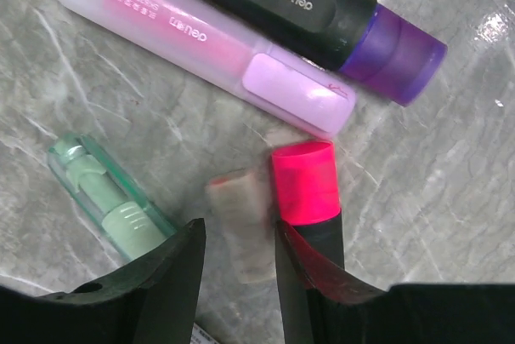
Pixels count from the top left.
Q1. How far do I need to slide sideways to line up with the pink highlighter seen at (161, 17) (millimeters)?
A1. I'd say 26 mm to the left.

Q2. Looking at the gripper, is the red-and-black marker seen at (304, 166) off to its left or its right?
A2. Should be right.

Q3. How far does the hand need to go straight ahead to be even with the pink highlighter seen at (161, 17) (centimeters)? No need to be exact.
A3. 4 cm from the fingertips.

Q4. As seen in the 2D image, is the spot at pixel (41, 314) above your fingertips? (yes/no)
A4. No.

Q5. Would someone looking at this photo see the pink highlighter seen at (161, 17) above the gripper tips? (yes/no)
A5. Yes.

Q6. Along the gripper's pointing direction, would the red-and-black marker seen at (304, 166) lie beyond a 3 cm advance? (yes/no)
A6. No.

